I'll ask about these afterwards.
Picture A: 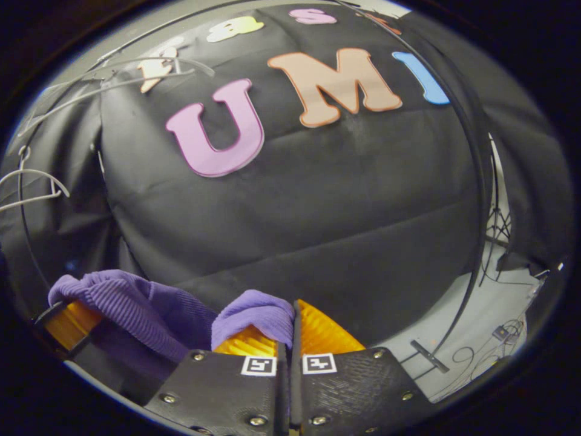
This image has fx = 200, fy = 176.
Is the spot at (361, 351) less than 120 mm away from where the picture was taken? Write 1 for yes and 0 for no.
1
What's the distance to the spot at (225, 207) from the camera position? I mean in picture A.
Roughly 515 mm from the viewpoint.
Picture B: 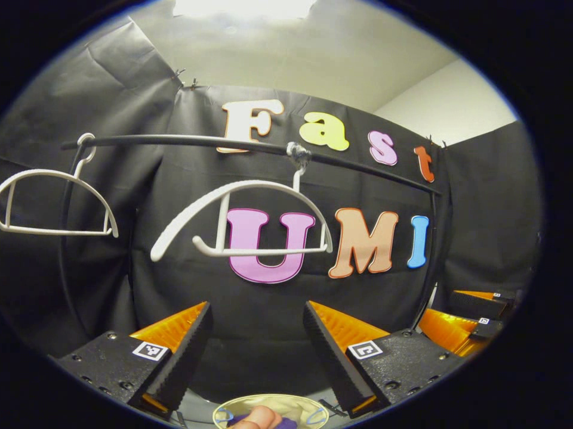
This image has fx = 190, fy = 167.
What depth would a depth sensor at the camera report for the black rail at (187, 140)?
It's about 222 mm away.
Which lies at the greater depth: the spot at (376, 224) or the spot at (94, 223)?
The spot at (376, 224), it's more distant.
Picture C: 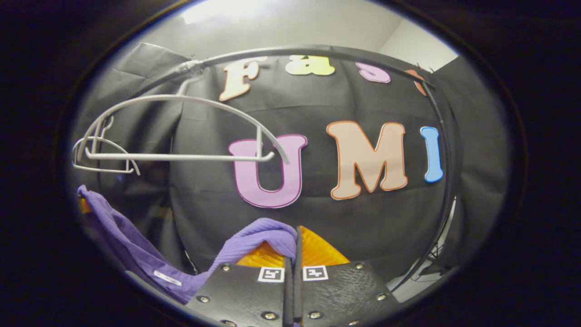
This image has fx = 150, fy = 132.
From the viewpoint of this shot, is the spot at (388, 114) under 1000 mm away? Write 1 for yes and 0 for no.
1
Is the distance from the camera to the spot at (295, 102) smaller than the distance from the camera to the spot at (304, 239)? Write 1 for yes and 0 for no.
0
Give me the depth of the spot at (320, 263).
Approximately 74 mm.
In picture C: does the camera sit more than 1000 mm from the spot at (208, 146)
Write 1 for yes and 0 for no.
0
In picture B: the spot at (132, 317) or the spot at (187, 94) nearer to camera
It looks like the spot at (132, 317) is nearer.
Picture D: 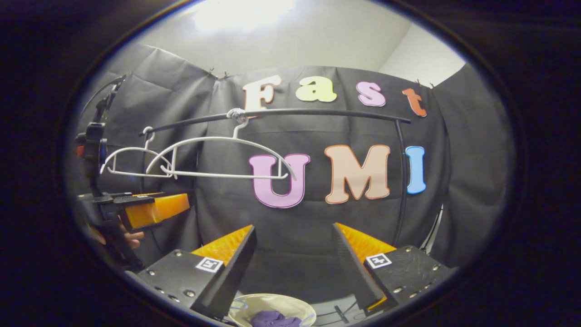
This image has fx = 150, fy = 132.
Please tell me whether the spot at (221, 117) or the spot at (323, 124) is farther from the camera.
The spot at (323, 124) sits farther back.
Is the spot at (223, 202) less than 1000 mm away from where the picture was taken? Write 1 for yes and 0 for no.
1
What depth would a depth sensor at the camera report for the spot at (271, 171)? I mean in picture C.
Looks like 527 mm.
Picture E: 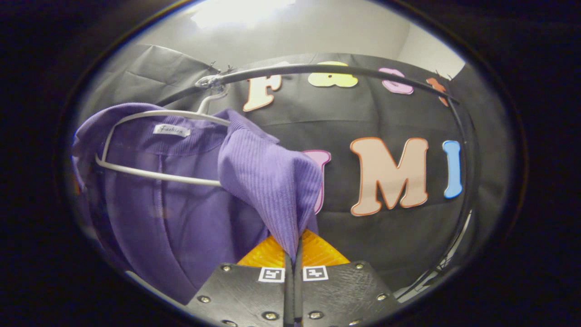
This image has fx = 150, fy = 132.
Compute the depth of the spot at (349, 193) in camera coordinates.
The spot at (349, 193) sits about 463 mm away.
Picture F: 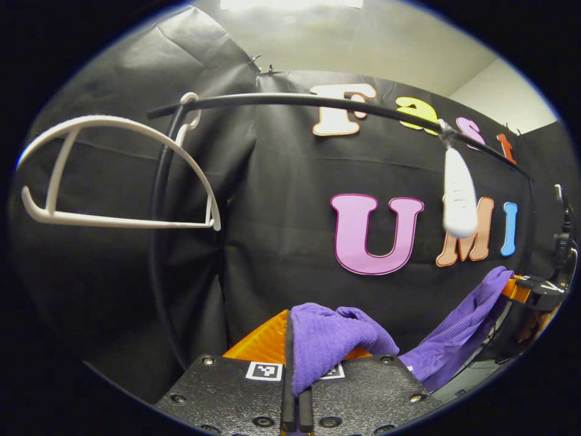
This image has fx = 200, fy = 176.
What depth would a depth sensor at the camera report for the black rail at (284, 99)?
Its depth is about 184 mm.
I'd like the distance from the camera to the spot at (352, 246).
The camera is 569 mm from the spot at (352, 246).
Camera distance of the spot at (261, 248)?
About 570 mm from the camera.
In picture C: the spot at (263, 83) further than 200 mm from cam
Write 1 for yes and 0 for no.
1
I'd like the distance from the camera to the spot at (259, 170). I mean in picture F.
It's roughly 594 mm from the lens.
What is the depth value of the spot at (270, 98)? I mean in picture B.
Estimated at 762 mm.
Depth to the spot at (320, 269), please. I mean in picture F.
563 mm, roughly.
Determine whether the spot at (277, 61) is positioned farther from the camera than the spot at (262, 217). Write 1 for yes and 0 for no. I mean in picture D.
1
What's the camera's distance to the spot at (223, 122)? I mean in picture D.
Approximately 755 mm.
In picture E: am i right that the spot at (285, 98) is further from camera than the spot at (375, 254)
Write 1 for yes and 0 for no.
1
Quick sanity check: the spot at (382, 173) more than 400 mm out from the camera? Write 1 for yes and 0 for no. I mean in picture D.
1
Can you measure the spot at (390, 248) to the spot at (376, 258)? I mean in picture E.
It comes to 69 mm.
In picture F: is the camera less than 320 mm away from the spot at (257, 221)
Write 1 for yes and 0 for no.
0
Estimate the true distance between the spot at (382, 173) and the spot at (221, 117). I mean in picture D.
Around 727 mm.
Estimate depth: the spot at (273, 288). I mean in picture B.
Maybe 606 mm.
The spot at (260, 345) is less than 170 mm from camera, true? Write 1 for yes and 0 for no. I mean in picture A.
1
